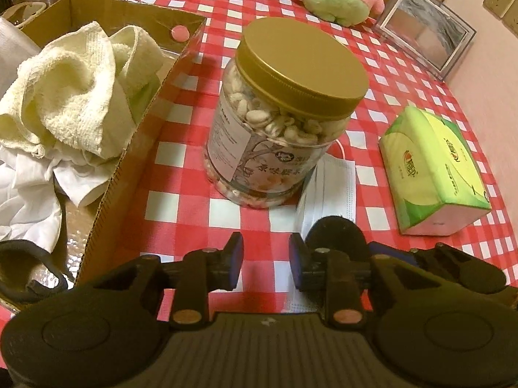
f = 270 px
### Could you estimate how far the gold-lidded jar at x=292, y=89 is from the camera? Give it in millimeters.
about 146 mm

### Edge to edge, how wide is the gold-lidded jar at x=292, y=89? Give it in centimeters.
about 8.5 cm

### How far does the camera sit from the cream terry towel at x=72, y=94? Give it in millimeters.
about 140 mm

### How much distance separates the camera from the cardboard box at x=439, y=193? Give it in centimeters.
about 21.8 cm

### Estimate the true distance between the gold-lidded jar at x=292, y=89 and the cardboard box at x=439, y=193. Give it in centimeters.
about 17.5 cm

